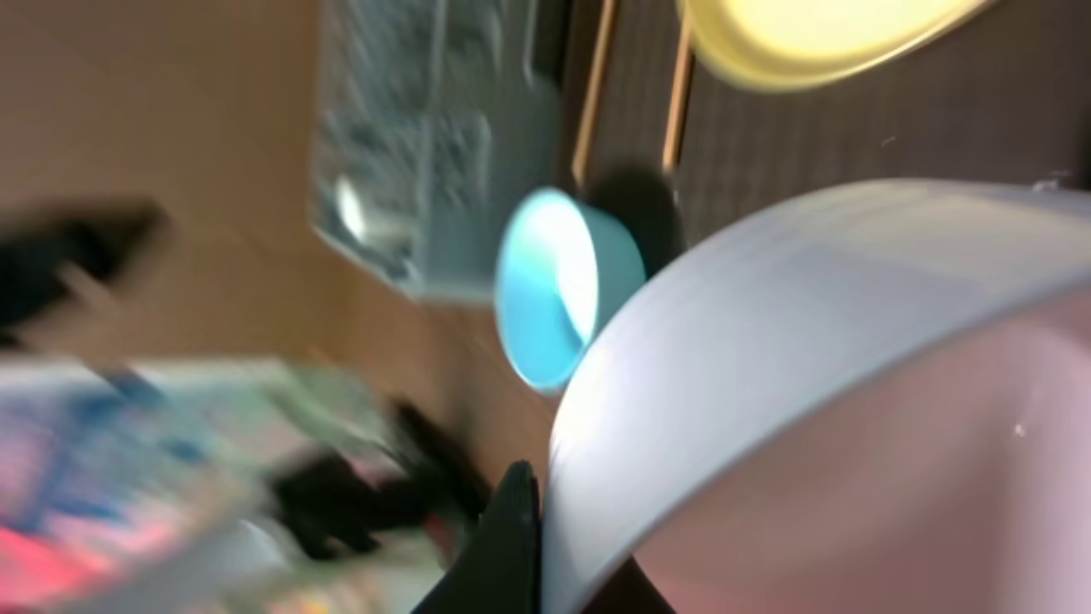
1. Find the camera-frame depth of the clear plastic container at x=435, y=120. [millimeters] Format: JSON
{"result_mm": 381}
